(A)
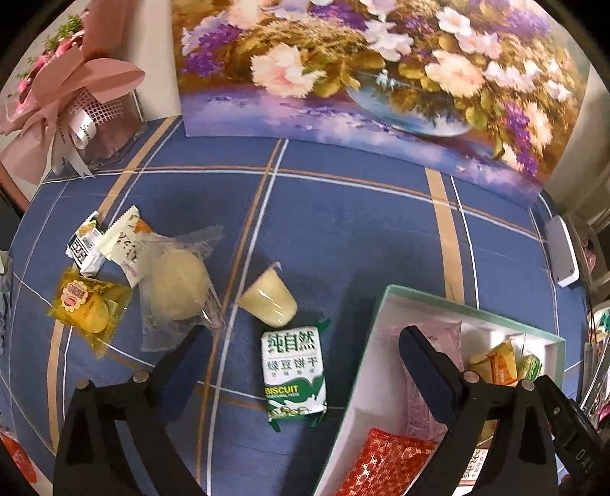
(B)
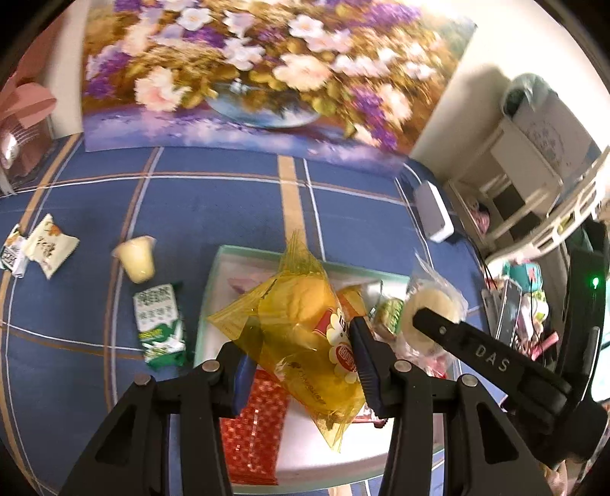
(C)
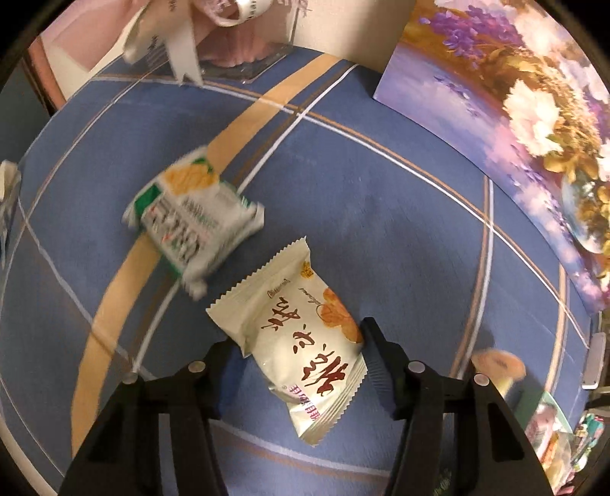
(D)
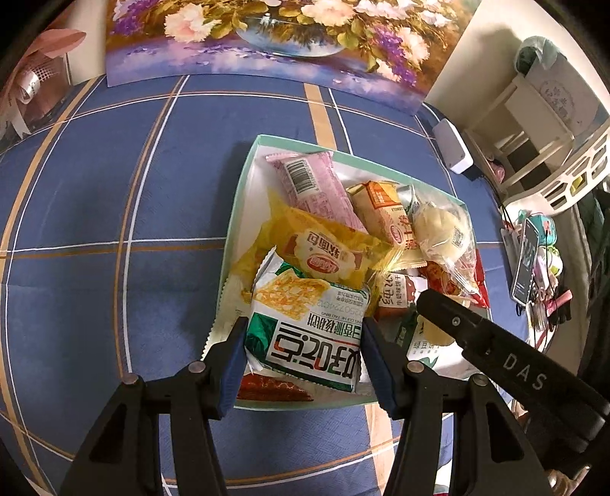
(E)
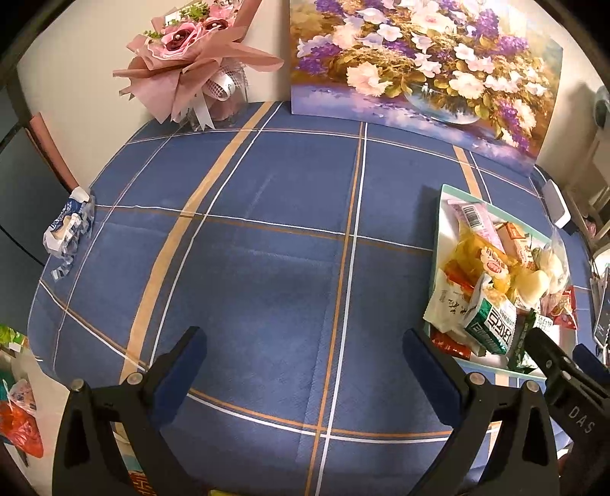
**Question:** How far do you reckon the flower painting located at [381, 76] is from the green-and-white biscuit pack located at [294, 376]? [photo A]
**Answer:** About 11.9 inches, straight-line.

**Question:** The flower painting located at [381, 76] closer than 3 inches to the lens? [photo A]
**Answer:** no

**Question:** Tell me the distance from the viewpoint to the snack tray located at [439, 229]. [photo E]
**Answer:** 9.2 inches or so.

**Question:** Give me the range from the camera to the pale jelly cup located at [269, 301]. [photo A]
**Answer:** The depth is 6.3 inches.

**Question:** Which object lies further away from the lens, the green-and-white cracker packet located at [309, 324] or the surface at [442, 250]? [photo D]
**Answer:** That would be the surface at [442, 250].

